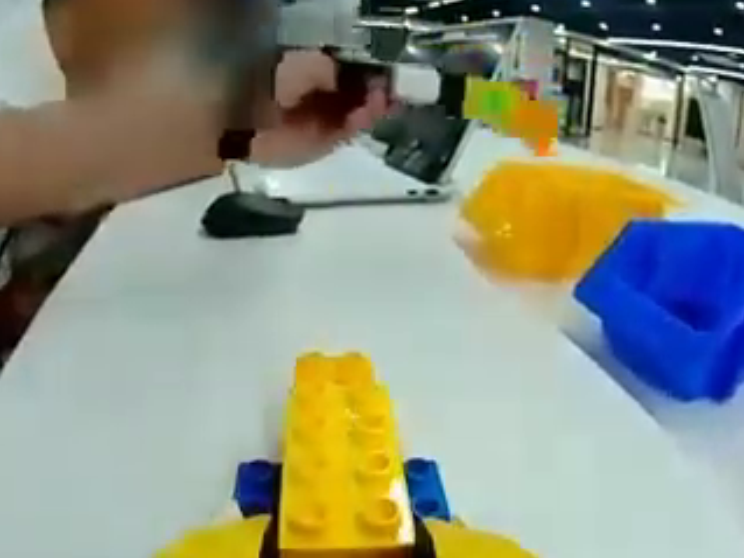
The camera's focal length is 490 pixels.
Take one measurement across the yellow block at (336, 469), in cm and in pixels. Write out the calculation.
Physical size ≈ 2.9 cm
Edge pixels: (283, 469), (402, 469)
Size in the image = 402 − 283 = 119 px
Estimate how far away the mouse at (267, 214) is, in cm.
47.5
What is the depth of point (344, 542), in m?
0.096
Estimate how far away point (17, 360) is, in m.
0.254
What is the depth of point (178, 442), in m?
0.208
